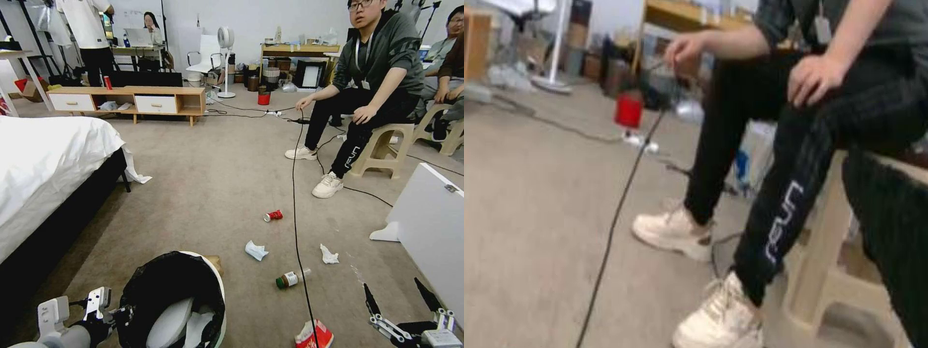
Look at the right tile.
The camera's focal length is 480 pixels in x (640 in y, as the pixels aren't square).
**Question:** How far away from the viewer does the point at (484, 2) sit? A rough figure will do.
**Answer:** 361 cm.

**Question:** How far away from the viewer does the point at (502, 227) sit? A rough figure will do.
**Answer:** 135 cm.

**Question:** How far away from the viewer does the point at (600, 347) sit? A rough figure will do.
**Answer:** 103 cm.

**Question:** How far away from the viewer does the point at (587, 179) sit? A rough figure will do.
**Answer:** 200 cm.

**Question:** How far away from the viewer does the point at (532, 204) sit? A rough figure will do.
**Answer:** 157 cm.

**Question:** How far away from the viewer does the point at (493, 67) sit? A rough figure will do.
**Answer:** 317 cm.

